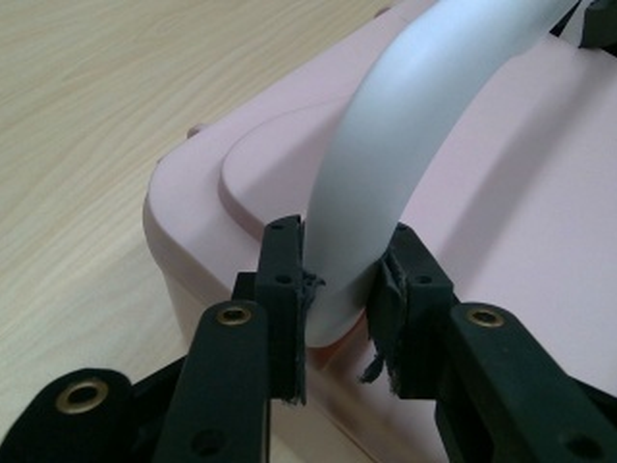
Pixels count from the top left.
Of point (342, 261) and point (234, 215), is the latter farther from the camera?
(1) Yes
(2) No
1
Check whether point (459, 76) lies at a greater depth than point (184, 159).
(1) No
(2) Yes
1
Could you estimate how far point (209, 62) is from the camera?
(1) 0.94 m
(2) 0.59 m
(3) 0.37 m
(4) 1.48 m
3
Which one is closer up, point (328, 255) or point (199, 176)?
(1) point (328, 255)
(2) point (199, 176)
1
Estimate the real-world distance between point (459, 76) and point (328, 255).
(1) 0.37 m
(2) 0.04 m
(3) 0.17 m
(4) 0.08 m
2
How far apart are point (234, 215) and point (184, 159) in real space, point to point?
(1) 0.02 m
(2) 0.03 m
2
